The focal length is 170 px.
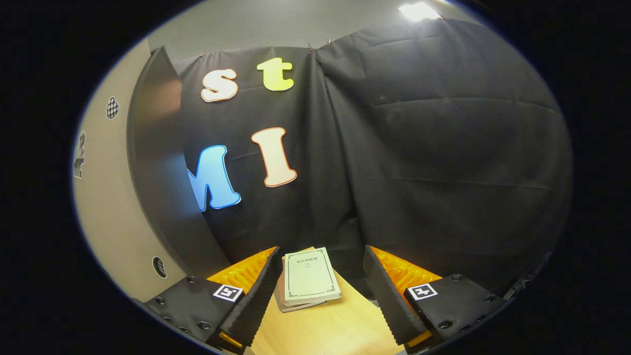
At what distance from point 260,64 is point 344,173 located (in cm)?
86.0

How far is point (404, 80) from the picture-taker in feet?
1.682

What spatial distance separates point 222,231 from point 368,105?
90.6cm

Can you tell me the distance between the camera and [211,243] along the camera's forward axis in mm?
452

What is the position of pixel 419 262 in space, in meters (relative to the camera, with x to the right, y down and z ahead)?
(0.482, 0.448, 0.577)

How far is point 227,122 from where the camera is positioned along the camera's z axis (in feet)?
2.126

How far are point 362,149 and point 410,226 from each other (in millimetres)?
444

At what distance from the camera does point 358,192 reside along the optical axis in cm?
77.2

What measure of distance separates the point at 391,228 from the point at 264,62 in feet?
4.013

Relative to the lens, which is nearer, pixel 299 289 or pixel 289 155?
pixel 299 289

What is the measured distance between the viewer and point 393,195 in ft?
2.175

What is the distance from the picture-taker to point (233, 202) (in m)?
0.659

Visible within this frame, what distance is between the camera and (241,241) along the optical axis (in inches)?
26.42

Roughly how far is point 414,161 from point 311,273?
1.938 ft

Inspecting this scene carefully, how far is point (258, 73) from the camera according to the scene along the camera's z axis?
72.2cm

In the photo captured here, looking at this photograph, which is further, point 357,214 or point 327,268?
point 357,214

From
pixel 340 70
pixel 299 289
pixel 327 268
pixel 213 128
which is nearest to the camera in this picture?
pixel 299 289

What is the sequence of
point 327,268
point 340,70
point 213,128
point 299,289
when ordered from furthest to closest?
point 340,70 → point 213,128 → point 327,268 → point 299,289

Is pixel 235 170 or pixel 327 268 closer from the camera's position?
pixel 327 268

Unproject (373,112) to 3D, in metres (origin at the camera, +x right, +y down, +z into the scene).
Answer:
(0.253, -0.326, 0.661)

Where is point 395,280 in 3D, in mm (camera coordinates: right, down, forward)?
(52, 78, 83)

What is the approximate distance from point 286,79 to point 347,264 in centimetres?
127.7

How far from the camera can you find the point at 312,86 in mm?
808
